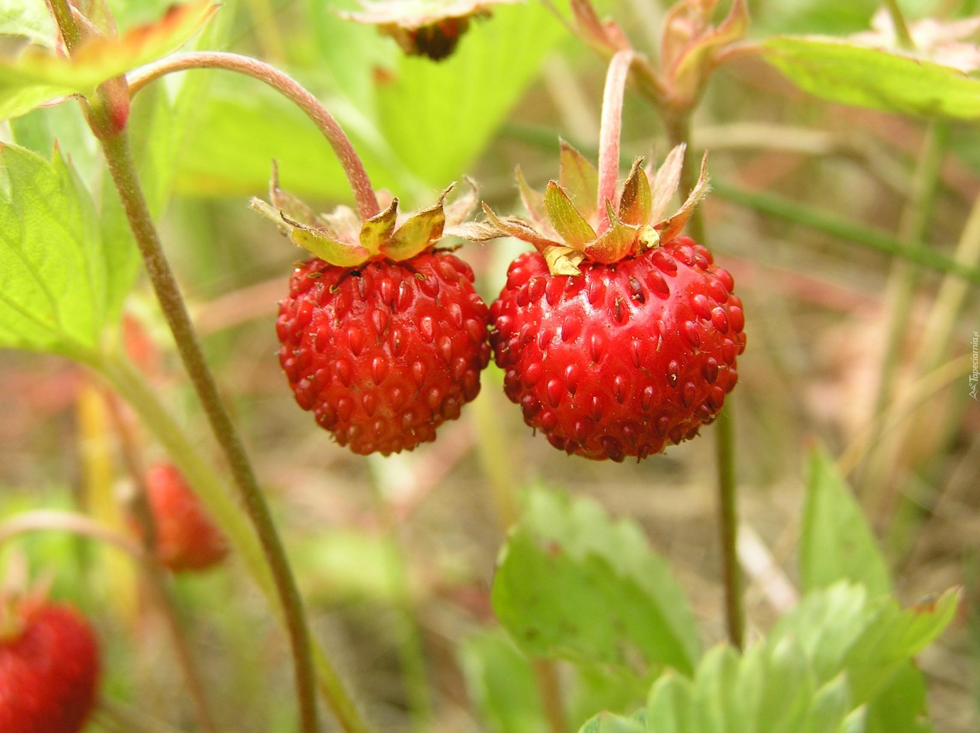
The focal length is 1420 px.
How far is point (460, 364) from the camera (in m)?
0.077
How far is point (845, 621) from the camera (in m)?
0.084
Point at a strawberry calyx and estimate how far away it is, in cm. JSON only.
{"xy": [375, 229], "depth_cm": 7.5}
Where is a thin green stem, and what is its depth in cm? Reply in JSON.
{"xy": [722, 419], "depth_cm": 8.6}
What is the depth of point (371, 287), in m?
0.076
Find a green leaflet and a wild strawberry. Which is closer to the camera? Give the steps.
Green leaflet: pixel (591, 590), depth ≈ 9.8 cm
Wild strawberry: pixel (613, 310), depth ≈ 7.4 cm
Compare the depths: 7.4 < 9.8
Answer: wild strawberry
